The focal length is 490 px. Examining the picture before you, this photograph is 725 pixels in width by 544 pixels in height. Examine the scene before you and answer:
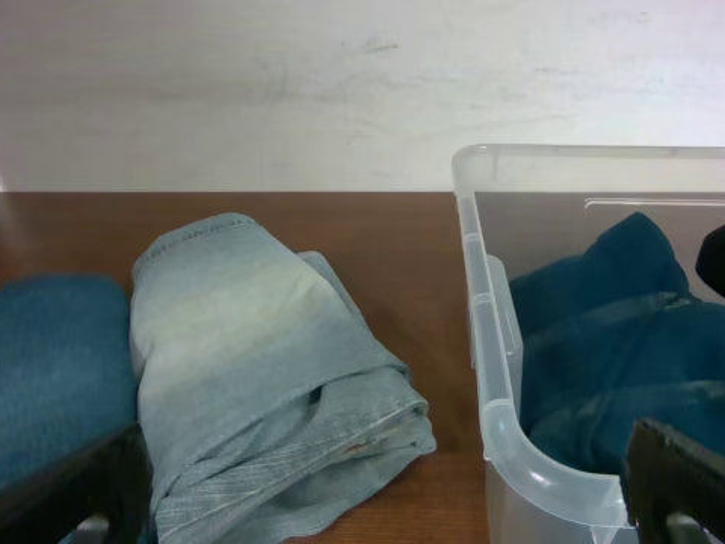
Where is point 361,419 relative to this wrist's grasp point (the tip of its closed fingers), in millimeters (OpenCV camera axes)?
(-5, 44, 164)

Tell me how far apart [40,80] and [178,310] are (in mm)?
435

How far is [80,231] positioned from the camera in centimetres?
56.2

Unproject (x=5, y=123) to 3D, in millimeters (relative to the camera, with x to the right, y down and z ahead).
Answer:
(-438, -183, 625)

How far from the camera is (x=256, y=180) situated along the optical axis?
634 mm

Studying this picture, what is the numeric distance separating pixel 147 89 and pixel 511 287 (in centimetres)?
49.3

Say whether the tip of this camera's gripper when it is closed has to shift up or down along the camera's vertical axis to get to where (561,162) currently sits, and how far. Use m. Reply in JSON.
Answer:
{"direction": "up", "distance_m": 0.111}

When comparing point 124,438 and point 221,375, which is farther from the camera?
point 221,375

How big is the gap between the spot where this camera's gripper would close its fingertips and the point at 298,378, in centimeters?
18.3

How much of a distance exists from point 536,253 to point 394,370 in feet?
0.541

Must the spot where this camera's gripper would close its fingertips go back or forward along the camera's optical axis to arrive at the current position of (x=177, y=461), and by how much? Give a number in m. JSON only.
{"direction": "forward", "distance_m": 0.144}

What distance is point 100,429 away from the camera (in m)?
0.255

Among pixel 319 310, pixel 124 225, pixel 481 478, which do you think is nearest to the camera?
pixel 481 478

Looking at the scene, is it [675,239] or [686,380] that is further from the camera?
[675,239]

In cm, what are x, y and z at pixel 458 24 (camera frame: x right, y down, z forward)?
(10.3, -26.5, 51.8)

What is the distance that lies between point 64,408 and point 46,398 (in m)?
0.015

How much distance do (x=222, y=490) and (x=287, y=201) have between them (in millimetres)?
420

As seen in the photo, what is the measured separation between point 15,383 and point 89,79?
44.1 centimetres

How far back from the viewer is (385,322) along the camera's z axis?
401 mm

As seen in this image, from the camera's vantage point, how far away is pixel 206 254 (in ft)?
1.248

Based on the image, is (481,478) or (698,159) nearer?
(481,478)

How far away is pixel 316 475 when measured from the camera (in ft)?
0.860

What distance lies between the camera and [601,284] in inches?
11.37

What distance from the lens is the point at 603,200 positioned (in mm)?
346

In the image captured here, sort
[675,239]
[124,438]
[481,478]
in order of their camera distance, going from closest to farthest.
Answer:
[124,438] → [481,478] → [675,239]

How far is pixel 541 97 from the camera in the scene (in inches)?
21.58

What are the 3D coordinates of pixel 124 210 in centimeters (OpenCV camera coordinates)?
(-28.4, -7.4, 60.5)
